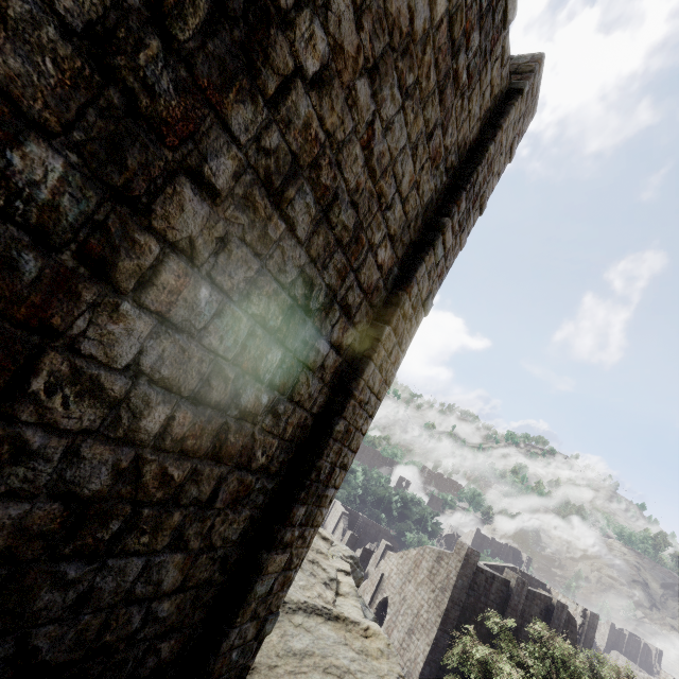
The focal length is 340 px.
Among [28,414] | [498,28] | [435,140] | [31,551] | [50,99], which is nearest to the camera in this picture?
[50,99]

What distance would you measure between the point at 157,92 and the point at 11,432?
2263 millimetres

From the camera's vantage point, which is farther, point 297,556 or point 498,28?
point 498,28

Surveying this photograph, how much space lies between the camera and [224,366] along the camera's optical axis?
3270 mm

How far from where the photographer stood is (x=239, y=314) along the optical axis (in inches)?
127

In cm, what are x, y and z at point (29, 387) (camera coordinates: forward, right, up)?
(205, -188, -29)

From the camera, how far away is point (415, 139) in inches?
189

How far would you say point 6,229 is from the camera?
1.76m

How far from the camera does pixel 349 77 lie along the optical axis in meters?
3.42

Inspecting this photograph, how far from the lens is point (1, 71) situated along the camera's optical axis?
5.20ft

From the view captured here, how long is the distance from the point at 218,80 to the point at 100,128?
0.92 m

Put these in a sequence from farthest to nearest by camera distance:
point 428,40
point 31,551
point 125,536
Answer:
point 428,40 → point 125,536 → point 31,551

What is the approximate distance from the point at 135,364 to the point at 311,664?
6.75 metres

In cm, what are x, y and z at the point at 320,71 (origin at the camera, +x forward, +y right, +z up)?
(310, -17, 245)

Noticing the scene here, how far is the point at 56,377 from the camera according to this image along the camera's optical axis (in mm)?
2152

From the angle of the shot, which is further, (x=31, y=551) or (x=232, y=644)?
(x=232, y=644)

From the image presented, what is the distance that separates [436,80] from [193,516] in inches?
247

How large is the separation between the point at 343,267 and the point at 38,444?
3.37m

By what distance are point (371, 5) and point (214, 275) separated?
309 centimetres

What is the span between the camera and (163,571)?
3.44 meters

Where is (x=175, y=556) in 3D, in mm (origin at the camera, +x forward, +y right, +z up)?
(3510, -1695, -2243)

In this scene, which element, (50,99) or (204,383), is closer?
(50,99)

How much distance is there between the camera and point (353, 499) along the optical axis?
59000 millimetres
